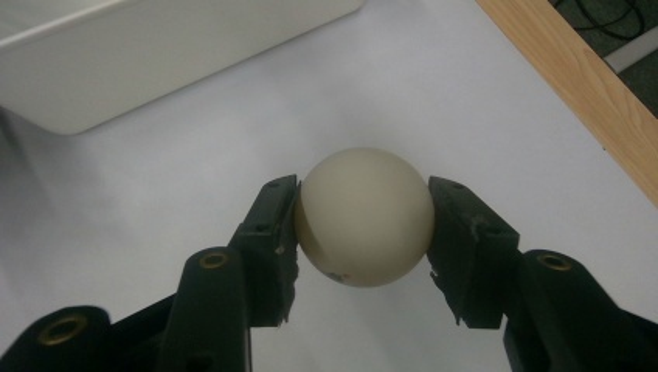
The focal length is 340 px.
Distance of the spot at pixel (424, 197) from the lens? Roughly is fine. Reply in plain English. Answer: The spot at pixel (424, 197) lies at roughly 9 cm from the camera.
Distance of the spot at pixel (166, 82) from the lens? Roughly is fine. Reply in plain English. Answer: The spot at pixel (166, 82) lies at roughly 23 cm from the camera.
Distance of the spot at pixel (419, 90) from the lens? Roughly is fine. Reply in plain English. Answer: The spot at pixel (419, 90) lies at roughly 28 cm from the camera.
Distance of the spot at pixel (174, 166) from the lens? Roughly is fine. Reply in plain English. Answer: The spot at pixel (174, 166) lies at roughly 24 cm from the camera.
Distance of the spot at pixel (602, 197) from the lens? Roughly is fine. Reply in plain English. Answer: The spot at pixel (602, 197) lies at roughly 28 cm from the camera.
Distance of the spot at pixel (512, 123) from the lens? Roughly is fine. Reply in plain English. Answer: The spot at pixel (512, 123) lies at roughly 28 cm from the camera.
